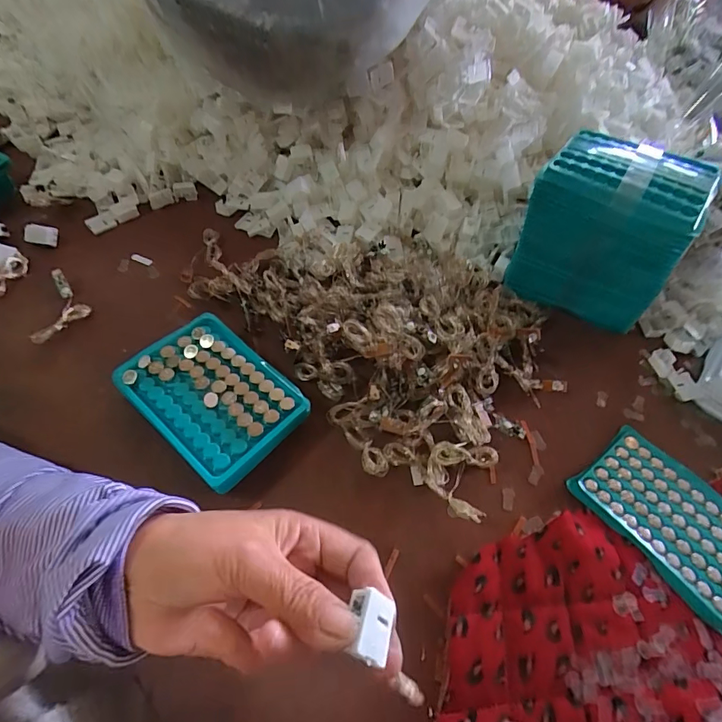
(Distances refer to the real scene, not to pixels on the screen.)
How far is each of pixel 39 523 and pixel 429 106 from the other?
54.7 centimetres

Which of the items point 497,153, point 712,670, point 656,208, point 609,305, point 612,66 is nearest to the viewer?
point 712,670

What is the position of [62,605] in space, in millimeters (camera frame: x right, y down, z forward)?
(-134, 110, 198)

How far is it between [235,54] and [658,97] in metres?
0.569

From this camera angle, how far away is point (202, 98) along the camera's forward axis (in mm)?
520

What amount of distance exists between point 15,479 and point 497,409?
35.1 cm

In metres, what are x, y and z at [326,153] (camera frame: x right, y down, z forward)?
(-0.043, -0.257, 0.534)

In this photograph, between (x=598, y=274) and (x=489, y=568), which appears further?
(x=598, y=274)

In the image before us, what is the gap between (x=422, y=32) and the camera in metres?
0.522

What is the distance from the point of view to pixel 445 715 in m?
0.267

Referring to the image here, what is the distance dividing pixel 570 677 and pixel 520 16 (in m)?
0.695

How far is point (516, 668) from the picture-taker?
0.283 m

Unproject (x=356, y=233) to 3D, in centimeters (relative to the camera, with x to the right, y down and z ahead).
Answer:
(-0.5, -14.3, 48.6)

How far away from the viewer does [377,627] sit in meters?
0.199

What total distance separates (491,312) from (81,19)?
72.3cm

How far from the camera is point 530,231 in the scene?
17.16 inches

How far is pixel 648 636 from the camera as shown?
0.298 metres

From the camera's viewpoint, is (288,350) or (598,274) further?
(598,274)

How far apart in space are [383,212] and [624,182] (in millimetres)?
231

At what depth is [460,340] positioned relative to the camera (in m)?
0.377

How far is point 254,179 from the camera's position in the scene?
0.518m

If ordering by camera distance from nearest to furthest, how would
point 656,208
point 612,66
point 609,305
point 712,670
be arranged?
point 712,670, point 656,208, point 609,305, point 612,66

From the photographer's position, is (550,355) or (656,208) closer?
(656,208)
